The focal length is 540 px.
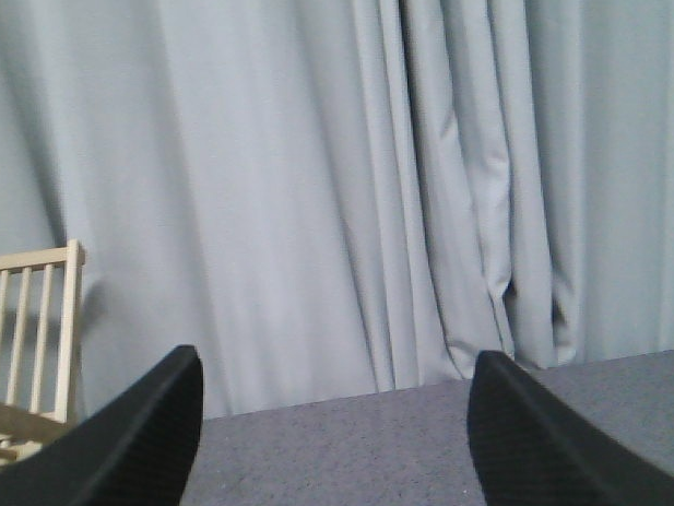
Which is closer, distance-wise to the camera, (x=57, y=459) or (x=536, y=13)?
(x=57, y=459)

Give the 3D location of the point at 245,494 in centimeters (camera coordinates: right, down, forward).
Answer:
(-9.8, 25.6, 59.0)

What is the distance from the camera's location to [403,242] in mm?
671

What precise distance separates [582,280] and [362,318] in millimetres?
296

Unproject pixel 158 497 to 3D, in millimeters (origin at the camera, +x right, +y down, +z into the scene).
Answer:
(-29, 40, 90)

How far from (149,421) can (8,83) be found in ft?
2.08

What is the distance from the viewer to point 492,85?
2.038ft

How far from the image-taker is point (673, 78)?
65.7 centimetres

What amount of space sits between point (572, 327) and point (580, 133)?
0.854 ft

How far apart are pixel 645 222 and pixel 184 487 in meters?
0.77

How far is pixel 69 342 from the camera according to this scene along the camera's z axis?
0.52 m

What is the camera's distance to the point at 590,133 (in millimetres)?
670

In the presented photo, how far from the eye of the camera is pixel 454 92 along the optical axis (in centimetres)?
63.7

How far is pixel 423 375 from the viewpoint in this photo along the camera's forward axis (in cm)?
74.0

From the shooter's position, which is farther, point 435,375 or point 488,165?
point 435,375

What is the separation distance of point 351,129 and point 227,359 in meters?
0.34

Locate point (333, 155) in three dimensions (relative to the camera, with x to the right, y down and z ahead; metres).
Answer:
(-0.004, -0.121, 0.666)

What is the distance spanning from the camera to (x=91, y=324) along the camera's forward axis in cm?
65.6

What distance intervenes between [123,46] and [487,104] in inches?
16.37

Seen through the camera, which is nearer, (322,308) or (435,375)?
(322,308)

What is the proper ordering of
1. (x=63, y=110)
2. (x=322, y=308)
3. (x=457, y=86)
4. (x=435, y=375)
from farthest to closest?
(x=435, y=375), (x=322, y=308), (x=457, y=86), (x=63, y=110)

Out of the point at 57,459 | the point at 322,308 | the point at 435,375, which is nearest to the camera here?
the point at 57,459

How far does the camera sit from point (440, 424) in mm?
664
